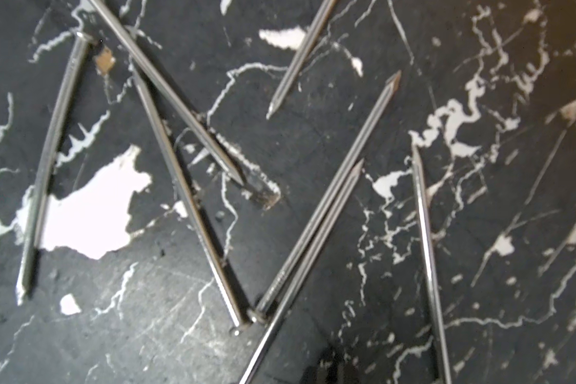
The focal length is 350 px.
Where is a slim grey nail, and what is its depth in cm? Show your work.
Position in the image: (80, 48)
Endpoints: (16, 294), (84, 33)
Apparent size = sqrt((84 - 16)**2 + (294 - 33)**2) = 270 px
Physical size ~ 7.2 cm
Distance = focal length * physical size / apparent size = 350 * 7.2 / 270 = 9.3 cm
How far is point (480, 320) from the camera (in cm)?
9.7
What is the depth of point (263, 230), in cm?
9.9
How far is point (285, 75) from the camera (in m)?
0.097
